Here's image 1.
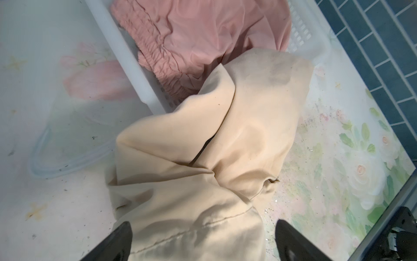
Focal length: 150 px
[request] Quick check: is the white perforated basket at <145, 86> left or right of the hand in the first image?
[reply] Left
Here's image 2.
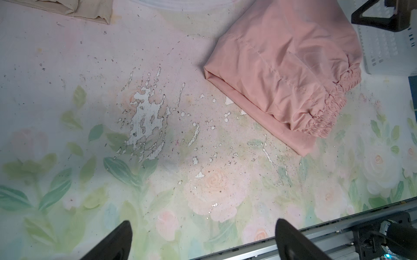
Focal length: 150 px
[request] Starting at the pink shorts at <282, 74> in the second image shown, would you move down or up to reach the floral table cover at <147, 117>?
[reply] Down
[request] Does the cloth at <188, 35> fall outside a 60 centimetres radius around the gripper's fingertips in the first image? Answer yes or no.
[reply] No
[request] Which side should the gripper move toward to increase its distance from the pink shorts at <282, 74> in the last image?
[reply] Left
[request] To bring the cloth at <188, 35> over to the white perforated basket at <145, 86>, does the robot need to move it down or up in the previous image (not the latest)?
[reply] Down
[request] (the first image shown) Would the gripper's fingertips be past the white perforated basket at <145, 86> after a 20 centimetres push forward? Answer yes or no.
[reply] Yes
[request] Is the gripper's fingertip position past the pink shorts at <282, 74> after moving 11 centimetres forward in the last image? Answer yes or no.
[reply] No
